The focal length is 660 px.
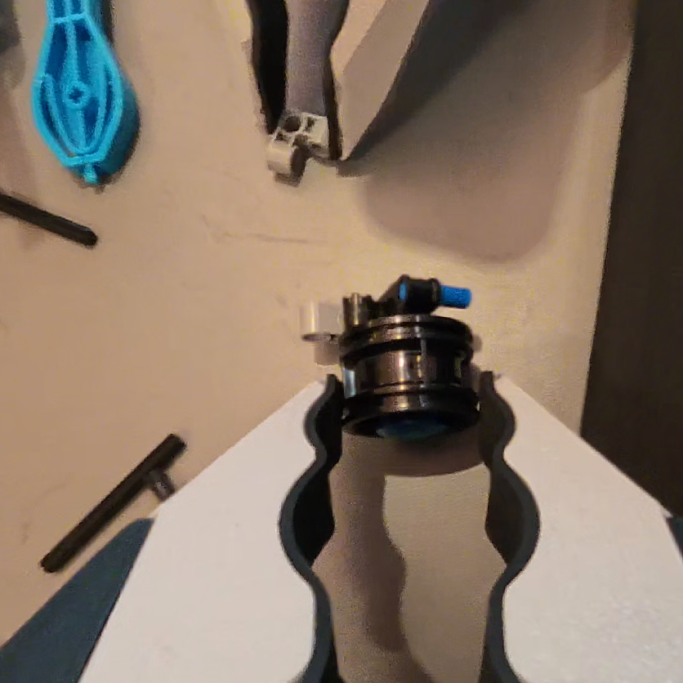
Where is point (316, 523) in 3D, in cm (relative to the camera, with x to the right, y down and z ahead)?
(-0.4, 3.0, 10.2)

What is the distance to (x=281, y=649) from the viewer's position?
7.0 centimetres

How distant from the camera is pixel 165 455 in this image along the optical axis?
16.7cm

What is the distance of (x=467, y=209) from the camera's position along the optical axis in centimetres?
17.3

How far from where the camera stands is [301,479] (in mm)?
99

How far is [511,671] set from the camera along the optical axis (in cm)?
6.5

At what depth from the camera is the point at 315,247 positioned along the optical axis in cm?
18.0

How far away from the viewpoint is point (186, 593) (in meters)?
0.080

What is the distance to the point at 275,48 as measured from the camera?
0.173 metres

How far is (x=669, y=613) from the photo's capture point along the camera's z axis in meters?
0.070
